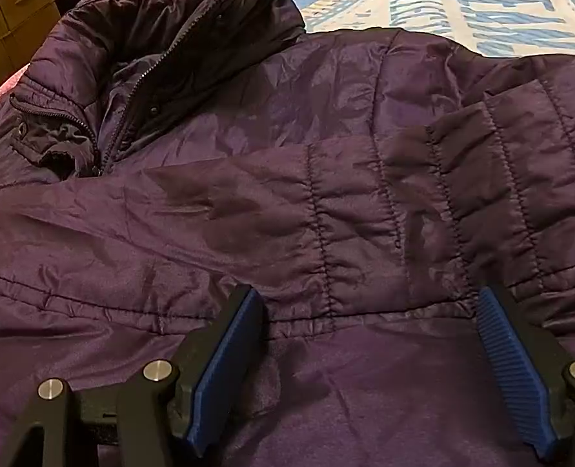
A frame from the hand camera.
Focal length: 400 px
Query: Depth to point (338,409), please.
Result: About 96 millimetres from the camera.
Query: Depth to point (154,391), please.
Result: About 71 millimetres from the camera.
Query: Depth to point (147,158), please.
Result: About 201 millimetres from the camera.
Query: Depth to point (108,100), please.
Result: About 244 millimetres from the camera.
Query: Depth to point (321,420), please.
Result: About 95 millimetres from the camera.
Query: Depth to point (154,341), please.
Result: About 125 millimetres from the camera.
